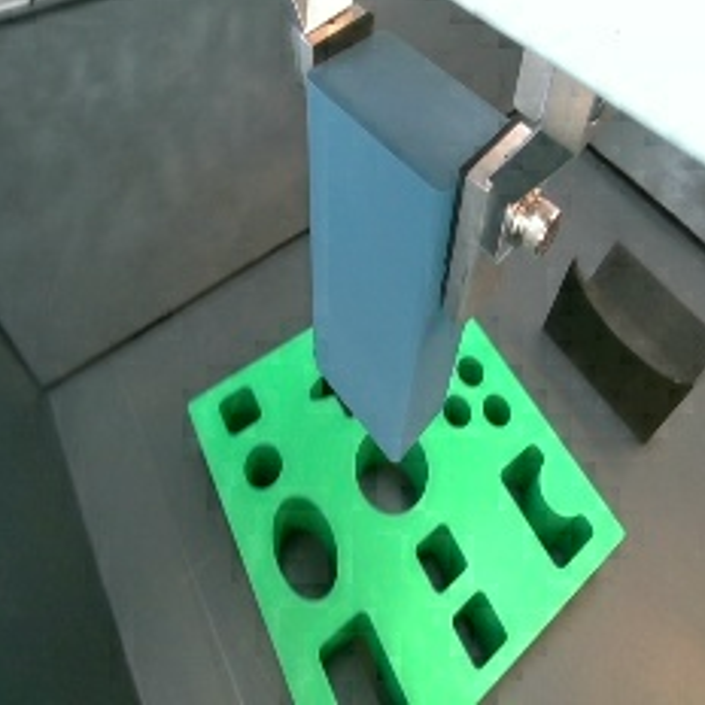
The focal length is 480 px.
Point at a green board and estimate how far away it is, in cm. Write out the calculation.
Position in the image: (436, 563)
Endpoints: (246, 570), (565, 452)
Size in pixels = √((565 - 246)² + (570 - 452)²) = 340 px
Physical size ≈ 23.6 cm
Depth = focal length × physical size / size in pixels = 480 × 23.6 / 340 = 33.3 cm
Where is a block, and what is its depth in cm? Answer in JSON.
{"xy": [390, 135], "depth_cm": 11.9}
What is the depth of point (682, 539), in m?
0.38
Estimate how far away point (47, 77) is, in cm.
38.9
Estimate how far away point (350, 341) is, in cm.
17.3
